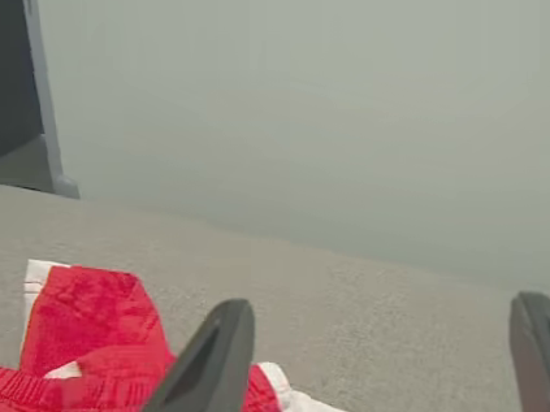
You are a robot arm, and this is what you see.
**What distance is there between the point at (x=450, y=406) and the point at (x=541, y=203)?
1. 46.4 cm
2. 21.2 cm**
1

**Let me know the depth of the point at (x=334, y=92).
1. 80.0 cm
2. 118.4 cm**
1

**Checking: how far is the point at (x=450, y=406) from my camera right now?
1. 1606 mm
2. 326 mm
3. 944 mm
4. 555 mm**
2

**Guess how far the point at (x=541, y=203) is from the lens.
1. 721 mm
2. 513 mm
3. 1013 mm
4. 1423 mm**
1

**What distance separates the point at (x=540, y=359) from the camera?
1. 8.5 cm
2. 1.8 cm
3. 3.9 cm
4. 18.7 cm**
1

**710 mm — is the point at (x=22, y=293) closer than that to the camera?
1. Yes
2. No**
1

